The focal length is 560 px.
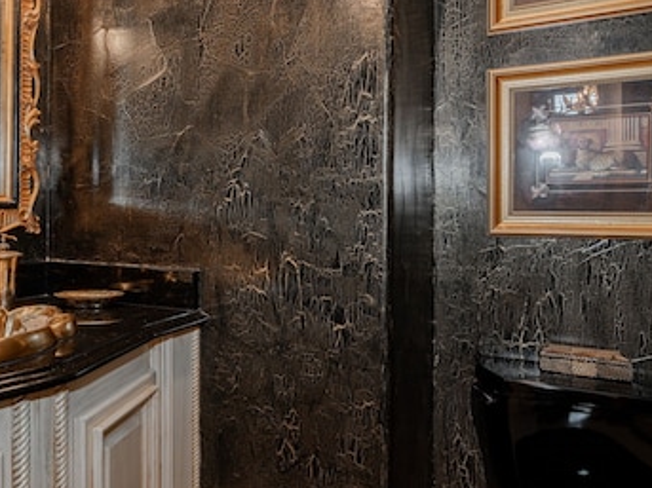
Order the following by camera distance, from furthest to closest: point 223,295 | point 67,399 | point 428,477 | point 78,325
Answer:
1. point 428,477
2. point 223,295
3. point 78,325
4. point 67,399

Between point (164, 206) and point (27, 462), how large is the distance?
76 cm

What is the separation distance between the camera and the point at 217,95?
1395 mm

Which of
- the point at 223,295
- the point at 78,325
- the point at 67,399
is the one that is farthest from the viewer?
the point at 223,295

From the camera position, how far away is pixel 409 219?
57.7 inches

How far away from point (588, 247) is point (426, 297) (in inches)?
16.5

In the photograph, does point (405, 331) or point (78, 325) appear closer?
point (78, 325)

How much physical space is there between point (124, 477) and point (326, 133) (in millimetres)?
868

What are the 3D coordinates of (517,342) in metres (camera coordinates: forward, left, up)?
(1.65, -0.50, -0.26)

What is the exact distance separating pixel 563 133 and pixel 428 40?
1.42ft

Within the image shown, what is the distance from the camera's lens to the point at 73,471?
0.97 metres

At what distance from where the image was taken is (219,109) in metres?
1.39

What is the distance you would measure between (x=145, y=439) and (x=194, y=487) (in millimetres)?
301

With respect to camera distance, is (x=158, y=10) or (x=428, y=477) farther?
(x=428, y=477)

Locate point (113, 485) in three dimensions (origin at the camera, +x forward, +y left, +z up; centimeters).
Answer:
(110, 43, -48)

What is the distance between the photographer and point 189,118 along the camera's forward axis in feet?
4.68

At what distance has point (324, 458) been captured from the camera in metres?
1.36

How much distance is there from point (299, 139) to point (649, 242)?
0.90 meters

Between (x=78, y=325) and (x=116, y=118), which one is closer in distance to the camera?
(x=78, y=325)

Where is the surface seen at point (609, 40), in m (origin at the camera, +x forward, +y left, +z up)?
(1.54, -0.70, 0.52)

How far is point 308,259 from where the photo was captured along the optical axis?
1343 mm

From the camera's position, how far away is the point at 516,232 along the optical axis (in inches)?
64.4

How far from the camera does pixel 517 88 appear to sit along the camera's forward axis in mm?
1613
